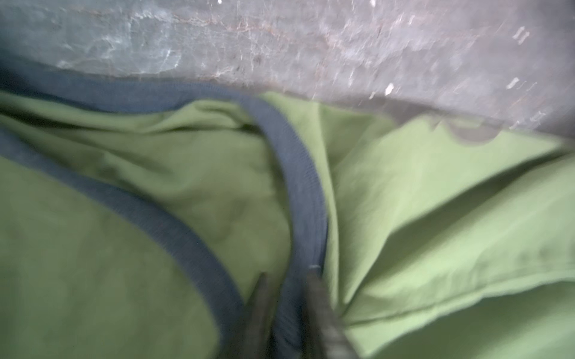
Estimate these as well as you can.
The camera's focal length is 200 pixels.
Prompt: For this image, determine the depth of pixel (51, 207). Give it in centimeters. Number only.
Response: 9.6

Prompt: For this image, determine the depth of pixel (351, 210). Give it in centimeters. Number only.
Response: 10.1

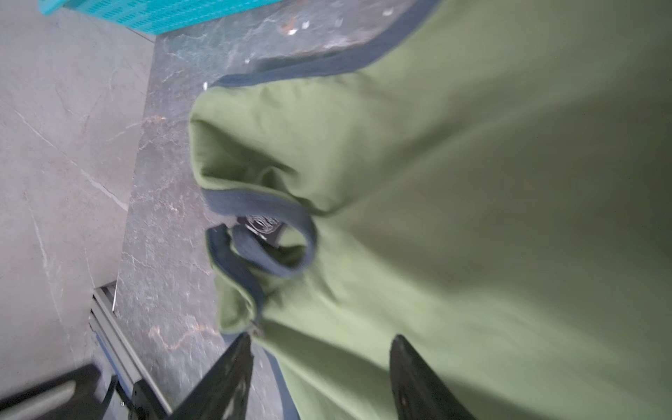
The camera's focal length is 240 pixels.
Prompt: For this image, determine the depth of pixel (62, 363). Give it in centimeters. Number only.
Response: 44.8

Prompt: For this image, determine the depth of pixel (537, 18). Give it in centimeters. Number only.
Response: 11.9

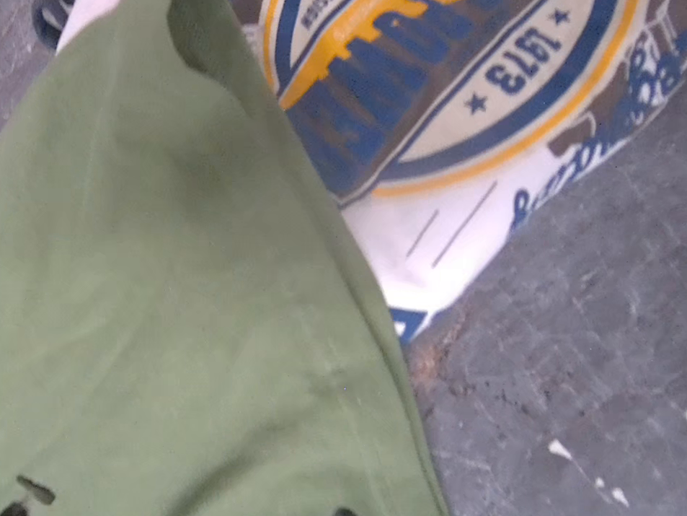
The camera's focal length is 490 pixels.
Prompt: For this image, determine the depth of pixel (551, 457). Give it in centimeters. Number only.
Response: 23.5

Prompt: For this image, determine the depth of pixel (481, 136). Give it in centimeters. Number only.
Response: 20.1

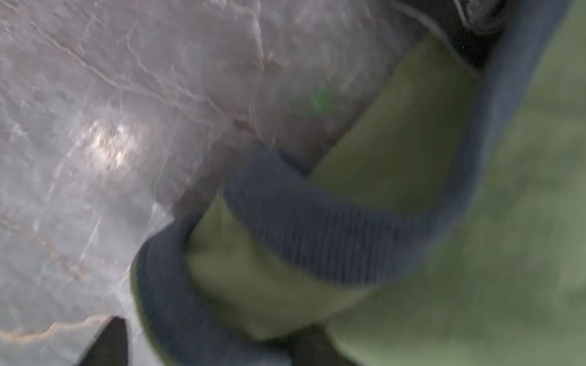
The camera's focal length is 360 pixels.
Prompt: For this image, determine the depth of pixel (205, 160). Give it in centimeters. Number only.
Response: 11.0

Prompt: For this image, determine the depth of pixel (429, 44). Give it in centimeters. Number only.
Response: 10.8

